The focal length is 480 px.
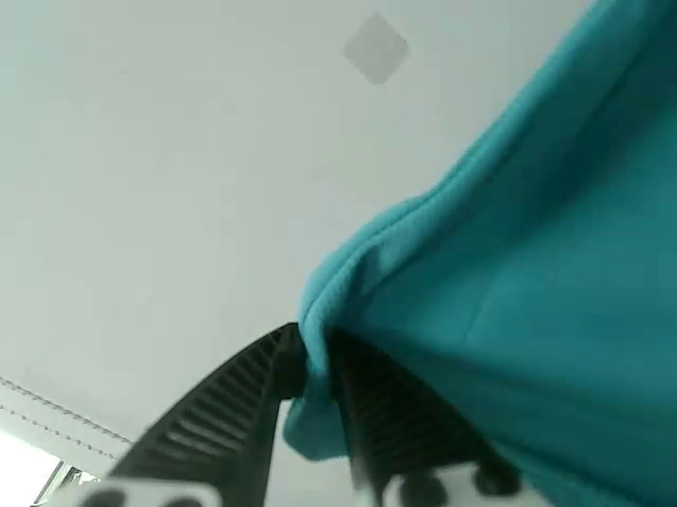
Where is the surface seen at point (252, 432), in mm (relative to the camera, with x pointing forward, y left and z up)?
(92, 16, -34)

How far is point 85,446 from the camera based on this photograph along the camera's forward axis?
0.489m

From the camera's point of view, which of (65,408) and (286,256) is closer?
(286,256)

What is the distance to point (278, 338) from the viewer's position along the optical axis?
0.410ft

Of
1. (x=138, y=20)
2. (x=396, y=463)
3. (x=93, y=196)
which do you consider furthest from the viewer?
(x=93, y=196)

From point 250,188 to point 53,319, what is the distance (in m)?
0.241

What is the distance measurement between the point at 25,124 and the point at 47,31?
0.082m

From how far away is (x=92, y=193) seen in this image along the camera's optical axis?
0.438m

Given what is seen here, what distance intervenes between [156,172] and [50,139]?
0.098 m

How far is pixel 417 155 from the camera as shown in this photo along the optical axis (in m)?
0.411

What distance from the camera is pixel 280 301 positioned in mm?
453

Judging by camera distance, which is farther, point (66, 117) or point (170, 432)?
point (66, 117)

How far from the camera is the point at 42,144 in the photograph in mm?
429

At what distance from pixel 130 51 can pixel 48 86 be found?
0.269 feet

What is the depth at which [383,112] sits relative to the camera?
1.322 ft

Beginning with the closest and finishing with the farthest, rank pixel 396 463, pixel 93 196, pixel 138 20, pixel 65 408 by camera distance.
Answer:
pixel 396 463 < pixel 138 20 < pixel 93 196 < pixel 65 408

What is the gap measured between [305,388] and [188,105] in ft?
1.150

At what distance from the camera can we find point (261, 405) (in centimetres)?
10.0

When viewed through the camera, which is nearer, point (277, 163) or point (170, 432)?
point (170, 432)

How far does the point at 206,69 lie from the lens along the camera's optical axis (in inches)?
15.85

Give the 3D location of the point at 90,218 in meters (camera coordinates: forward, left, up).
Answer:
(0.444, 0.228, 0.034)

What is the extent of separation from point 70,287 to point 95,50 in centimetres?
22.0

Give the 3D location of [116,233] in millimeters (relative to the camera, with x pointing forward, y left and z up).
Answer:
(447, 205, 19)
